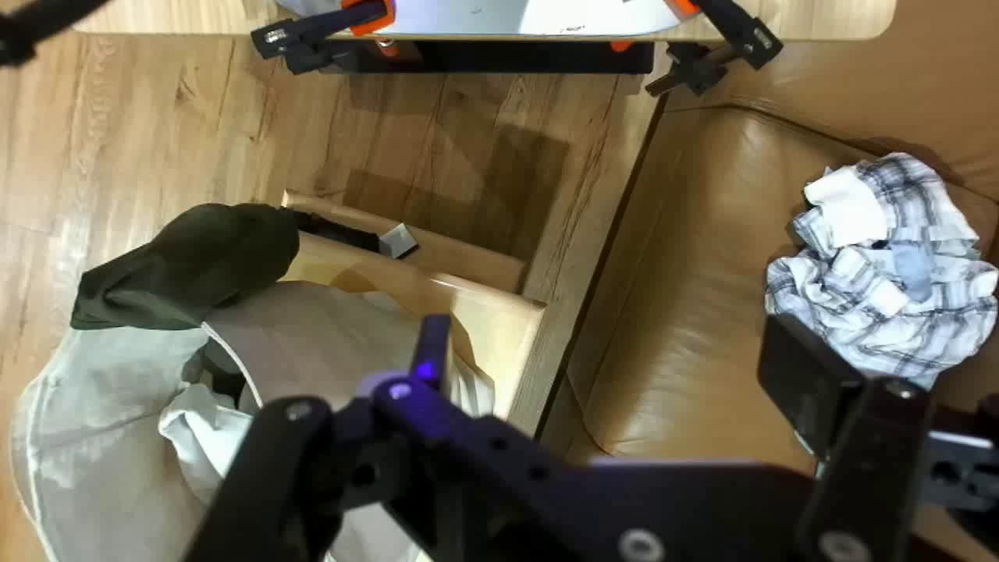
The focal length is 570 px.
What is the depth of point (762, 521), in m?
0.085
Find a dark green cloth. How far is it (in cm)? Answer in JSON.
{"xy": [191, 266], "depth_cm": 54.5}
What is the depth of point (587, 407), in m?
1.049
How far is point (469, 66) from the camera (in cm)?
114.7
